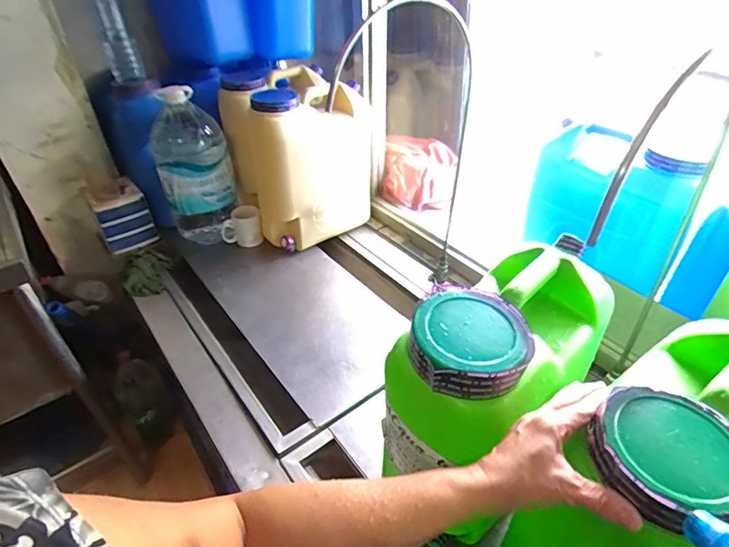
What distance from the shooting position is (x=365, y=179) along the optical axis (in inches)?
56.30

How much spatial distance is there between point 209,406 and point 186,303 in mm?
304

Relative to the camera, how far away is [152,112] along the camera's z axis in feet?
4.194

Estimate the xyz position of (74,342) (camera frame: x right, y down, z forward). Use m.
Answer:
(-0.909, 0.217, 1.406)

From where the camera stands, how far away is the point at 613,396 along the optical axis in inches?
15.92

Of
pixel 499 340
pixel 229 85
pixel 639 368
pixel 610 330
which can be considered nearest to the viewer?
pixel 499 340

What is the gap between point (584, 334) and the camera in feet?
1.874

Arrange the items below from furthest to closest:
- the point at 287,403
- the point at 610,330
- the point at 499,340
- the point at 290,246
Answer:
the point at 290,246 > the point at 287,403 > the point at 610,330 > the point at 499,340

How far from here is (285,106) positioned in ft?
3.694

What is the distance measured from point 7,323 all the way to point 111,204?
1.510ft

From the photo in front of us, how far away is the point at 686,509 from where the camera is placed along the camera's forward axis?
1.063 feet

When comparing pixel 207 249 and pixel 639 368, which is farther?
pixel 207 249

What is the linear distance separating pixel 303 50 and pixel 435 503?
1.423 metres

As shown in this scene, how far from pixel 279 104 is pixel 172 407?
42.30 inches

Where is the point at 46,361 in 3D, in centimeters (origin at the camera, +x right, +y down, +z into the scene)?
(-74.6, 20.6, 105.3)

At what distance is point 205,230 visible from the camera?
142.4 centimetres

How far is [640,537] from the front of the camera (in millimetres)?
346

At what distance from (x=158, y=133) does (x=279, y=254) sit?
18.19 inches

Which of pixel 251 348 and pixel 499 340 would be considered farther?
pixel 251 348

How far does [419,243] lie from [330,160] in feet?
1.237

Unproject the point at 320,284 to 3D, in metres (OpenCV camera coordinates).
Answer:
(-0.119, 0.031, 1.220)

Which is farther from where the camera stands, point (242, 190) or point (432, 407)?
point (242, 190)

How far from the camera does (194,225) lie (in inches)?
57.40
